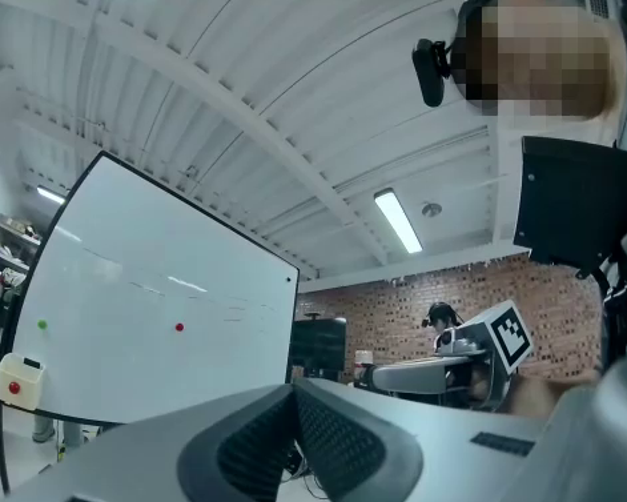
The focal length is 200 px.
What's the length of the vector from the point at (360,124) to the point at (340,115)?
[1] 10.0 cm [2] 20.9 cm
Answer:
2
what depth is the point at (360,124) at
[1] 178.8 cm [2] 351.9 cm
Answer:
1
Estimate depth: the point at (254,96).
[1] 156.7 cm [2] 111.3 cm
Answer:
1
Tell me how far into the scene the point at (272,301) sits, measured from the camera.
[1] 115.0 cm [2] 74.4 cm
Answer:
1
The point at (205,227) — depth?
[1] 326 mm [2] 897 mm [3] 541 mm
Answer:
2
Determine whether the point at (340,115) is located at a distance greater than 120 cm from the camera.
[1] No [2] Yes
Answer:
2
